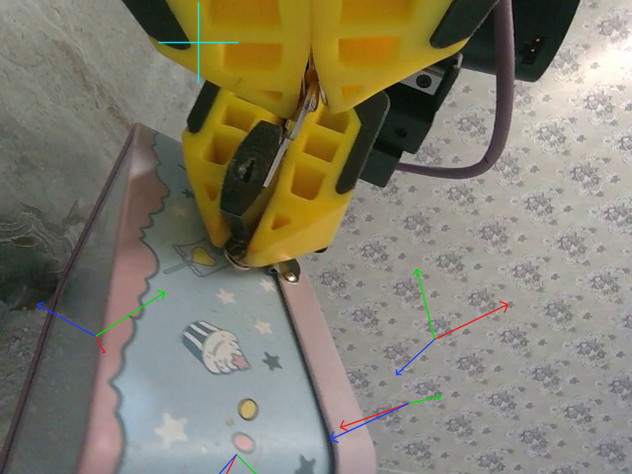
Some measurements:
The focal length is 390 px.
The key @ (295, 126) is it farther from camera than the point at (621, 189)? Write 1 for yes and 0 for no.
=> 0
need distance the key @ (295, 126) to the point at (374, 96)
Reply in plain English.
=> 47 mm
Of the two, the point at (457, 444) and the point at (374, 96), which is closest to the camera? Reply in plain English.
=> The point at (374, 96) is in front.
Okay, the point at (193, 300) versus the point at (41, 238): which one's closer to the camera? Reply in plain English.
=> Should be the point at (193, 300).
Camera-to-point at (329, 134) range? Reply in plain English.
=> 128 mm or so.
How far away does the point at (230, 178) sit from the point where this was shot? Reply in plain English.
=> It's roughly 114 mm from the lens.
